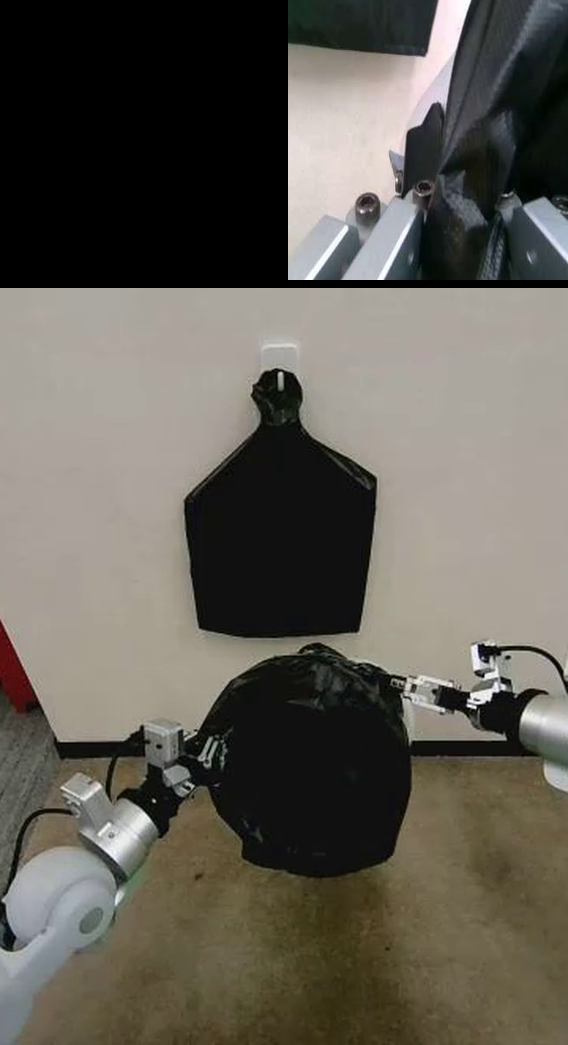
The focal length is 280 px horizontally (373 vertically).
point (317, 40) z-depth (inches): 13.1
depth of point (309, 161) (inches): 17.5
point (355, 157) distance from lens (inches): 19.4
